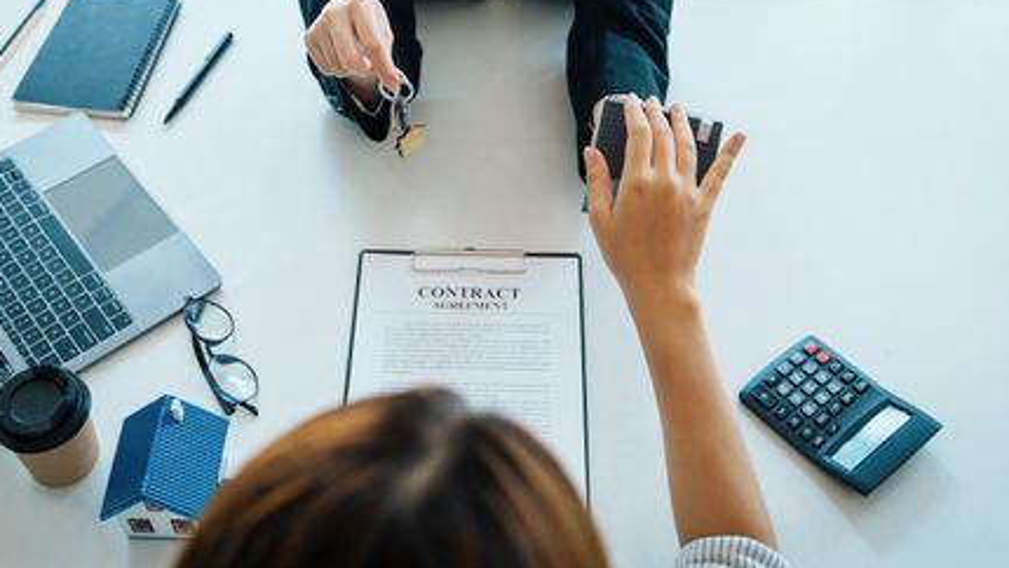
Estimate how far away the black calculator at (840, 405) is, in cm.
95.8
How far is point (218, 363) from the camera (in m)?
1.018
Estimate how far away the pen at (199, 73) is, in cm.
128.7
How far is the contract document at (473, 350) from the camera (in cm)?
102.9
